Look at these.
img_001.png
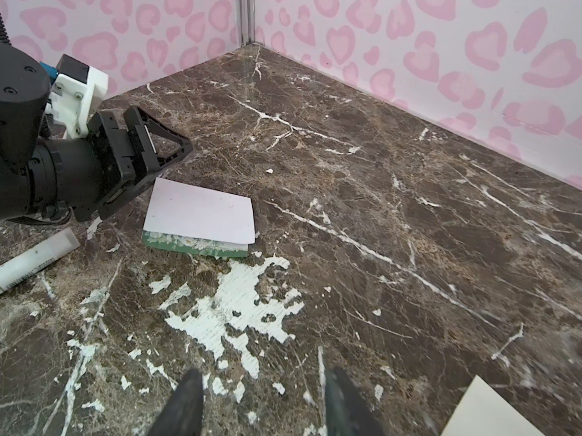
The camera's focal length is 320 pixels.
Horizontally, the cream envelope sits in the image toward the right.
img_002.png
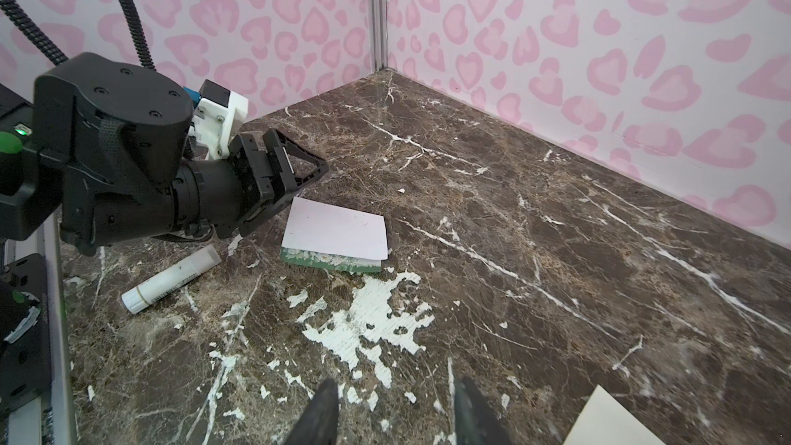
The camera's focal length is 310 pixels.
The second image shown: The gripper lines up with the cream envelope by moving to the right.
